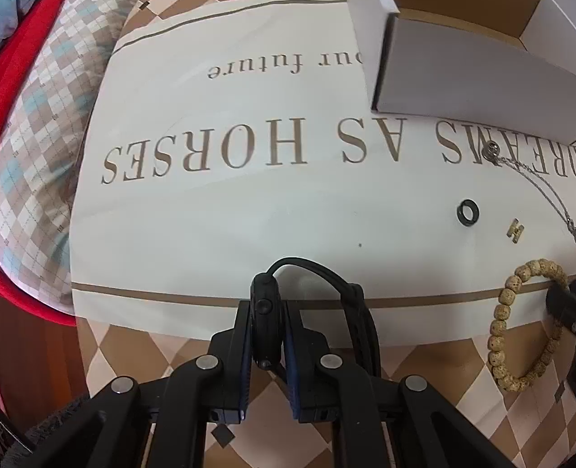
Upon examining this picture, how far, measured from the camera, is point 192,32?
6.97 inches

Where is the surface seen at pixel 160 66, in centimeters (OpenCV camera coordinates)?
(-9.9, -13.5, 17.5)

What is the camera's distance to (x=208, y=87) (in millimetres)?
163

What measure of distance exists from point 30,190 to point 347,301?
291mm

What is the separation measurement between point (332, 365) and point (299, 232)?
0.08 metres

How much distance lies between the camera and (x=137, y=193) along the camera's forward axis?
0.16m

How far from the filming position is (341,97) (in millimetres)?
150

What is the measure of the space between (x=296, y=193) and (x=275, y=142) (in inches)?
1.30

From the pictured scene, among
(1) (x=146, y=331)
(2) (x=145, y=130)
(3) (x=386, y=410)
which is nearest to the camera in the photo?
(3) (x=386, y=410)

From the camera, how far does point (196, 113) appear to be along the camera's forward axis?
0.16 metres

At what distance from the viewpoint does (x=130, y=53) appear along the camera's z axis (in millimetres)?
185

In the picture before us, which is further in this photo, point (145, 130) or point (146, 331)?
point (145, 130)

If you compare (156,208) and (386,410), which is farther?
(156,208)

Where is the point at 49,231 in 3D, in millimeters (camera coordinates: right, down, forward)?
(-227, -3, 192)

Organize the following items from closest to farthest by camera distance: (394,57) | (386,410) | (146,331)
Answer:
(386,410) < (394,57) < (146,331)

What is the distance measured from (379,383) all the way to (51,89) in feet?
1.24

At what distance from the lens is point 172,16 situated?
18.6cm

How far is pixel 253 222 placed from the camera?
0.473 ft

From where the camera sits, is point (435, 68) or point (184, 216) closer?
point (435, 68)

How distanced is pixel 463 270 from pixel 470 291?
0.039 ft

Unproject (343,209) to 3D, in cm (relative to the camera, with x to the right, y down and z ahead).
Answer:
(2.8, -1.2, 13.9)

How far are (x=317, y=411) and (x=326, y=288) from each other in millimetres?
76

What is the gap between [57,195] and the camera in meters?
0.21
